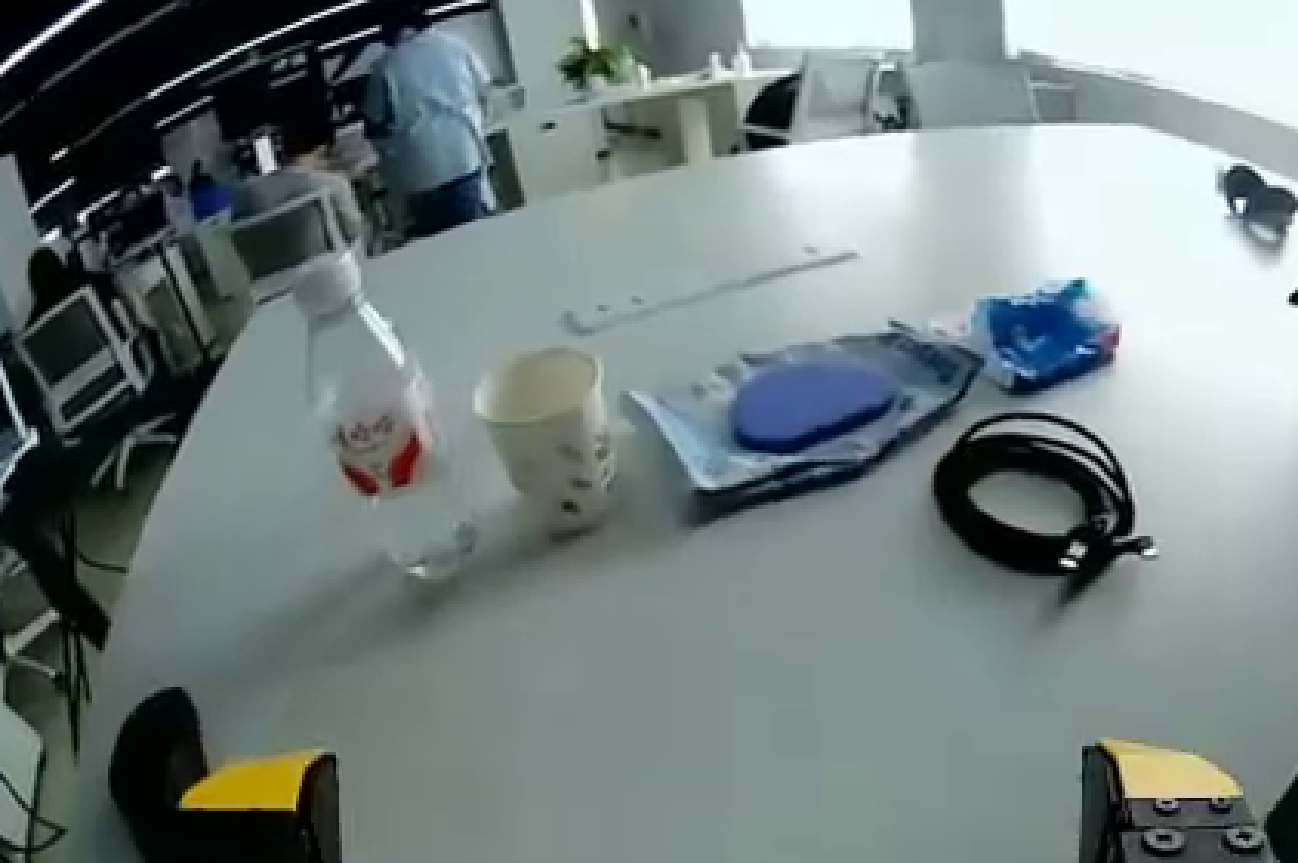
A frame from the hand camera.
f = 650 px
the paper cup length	10.1 cm.
